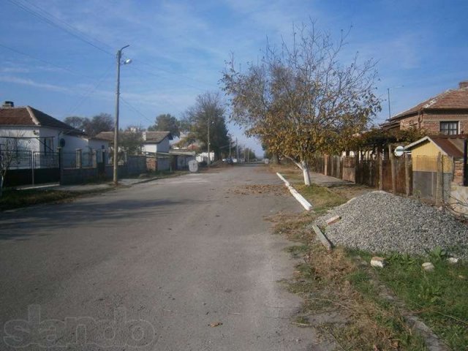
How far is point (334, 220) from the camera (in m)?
9.844
